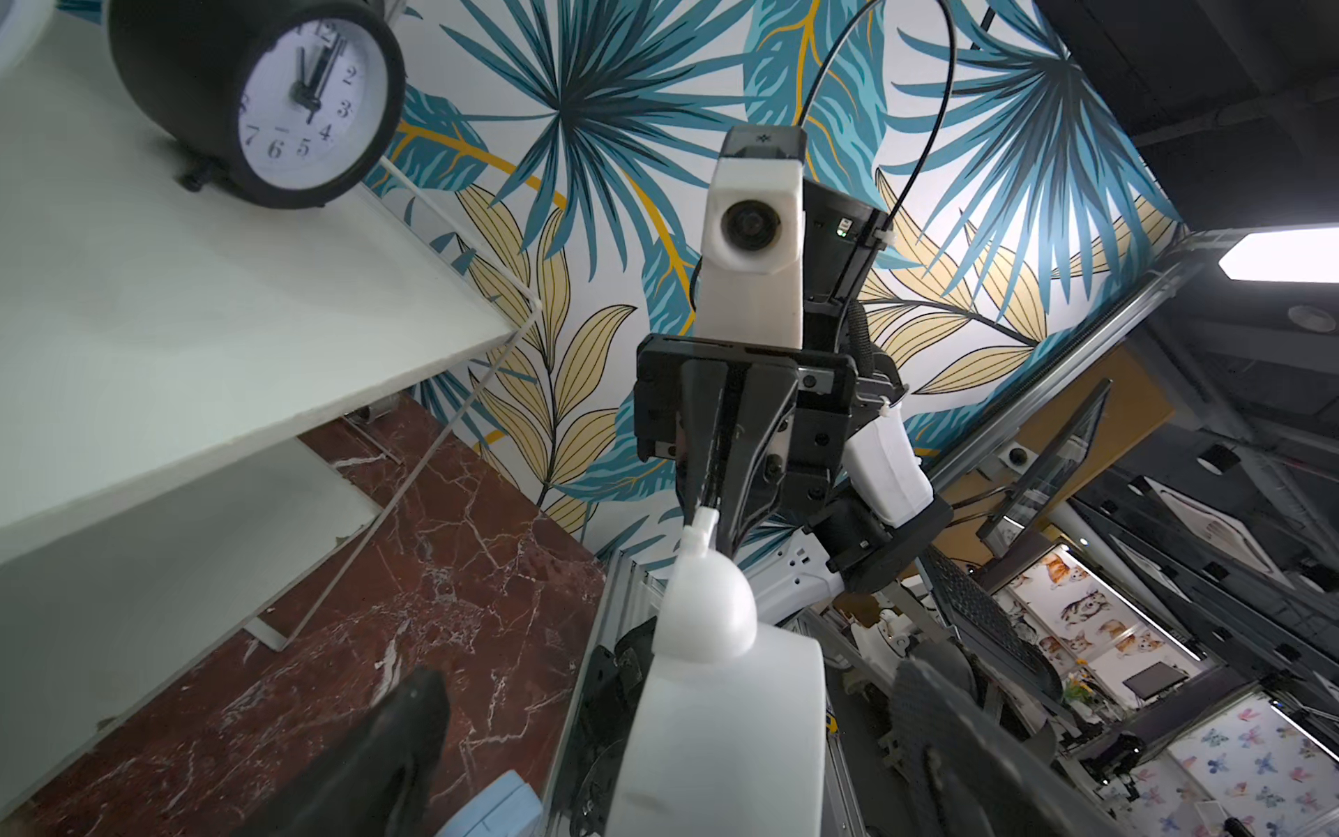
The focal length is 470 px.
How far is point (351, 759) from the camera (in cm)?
6.9
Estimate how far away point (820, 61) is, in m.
0.611
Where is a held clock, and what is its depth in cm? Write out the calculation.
Position in the image: (725, 725)
Edge pixels: (648, 671), (824, 686)
Apparent size = √((824 − 648)² + (686 − 671)²) = 177 px
Physical size ≈ 4.1 cm
Distance from the camera = focal length × physical size / apparent size = 470 × 4.1 / 177 = 10.9 cm
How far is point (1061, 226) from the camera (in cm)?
65.5
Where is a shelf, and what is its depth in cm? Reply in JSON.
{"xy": [218, 325], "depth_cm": 14.3}
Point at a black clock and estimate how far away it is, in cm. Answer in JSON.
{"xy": [283, 95], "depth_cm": 18.0}
